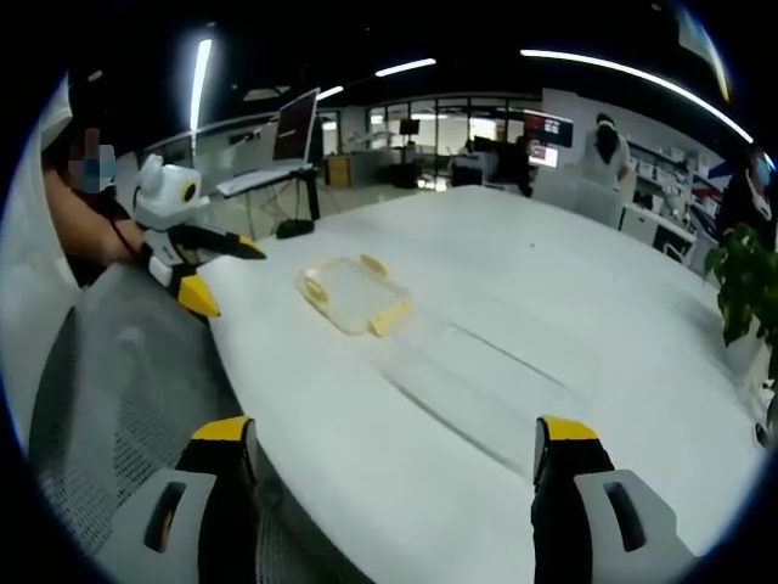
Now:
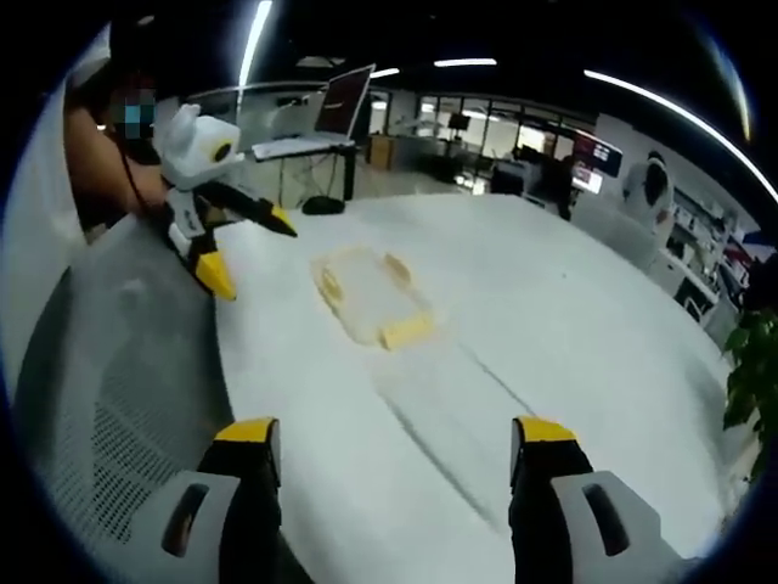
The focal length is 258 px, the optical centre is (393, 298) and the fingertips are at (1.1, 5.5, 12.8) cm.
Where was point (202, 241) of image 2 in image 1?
[182, 268]
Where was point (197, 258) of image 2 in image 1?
[179, 283]
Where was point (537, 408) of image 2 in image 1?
[535, 362]
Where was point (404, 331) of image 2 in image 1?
[389, 317]
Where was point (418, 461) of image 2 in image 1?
[428, 425]
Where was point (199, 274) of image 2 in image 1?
[183, 297]
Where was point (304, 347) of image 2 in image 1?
[300, 347]
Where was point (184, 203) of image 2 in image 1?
[161, 240]
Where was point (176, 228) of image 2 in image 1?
[156, 260]
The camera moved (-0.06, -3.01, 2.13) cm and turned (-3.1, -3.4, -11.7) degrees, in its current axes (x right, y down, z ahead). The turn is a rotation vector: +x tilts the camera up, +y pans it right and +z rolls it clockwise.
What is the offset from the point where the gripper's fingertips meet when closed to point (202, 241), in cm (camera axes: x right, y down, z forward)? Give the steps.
Same point in image 1: (182, 268)
Lens distortion: too large to triangulate
Depth ≈ 18.7 cm
Right of the camera ≈ -17.7 cm
Down from the camera ≈ -5.3 cm
Offset = (right, down, depth) - fingertips = (-17.7, -5.3, 18.7) - (1.1, 5.5, 12.8) = (-18.8, -10.8, 5.9) cm
If I closed now, would that point be between the fingertips? no
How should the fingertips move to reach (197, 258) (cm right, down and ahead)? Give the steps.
Same point in image 1: (179, 283)
Lens distortion: too large to triangulate
Depth ≈ 18.2 cm
Right of the camera ≈ -17.7 cm
Down from the camera ≈ -3.6 cm
Offset = (right, down, depth) - fingertips = (-17.7, -3.6, 18.2) - (1.1, 5.5, 12.8) = (-18.8, -9.1, 5.4) cm
If I closed now, would that point be between the fingertips? no
